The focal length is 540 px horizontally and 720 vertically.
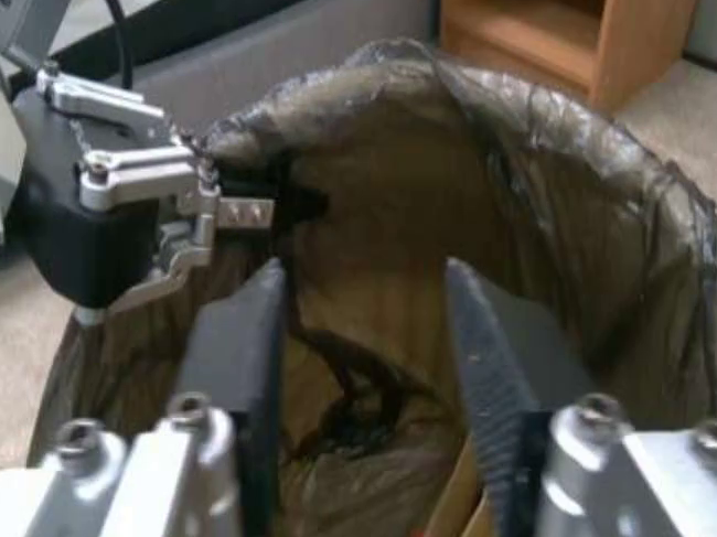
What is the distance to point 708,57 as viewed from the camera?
114.1 cm

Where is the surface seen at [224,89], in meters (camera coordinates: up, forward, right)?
(0.233, 0.937, -0.237)

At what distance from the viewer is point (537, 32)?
112.4 cm

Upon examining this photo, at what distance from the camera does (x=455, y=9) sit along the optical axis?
1.236 m

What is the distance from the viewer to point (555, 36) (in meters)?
1.109

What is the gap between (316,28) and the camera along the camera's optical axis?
3.342 ft

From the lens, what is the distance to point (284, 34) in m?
0.975

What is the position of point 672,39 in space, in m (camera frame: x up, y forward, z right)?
(0.330, 1.101, 0.601)

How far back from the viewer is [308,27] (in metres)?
1.005

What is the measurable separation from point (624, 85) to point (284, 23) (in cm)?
63.5

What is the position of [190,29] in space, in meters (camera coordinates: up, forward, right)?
(0.297, 0.889, -0.282)

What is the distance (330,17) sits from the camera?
1.030 m

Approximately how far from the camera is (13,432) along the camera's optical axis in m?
0.657
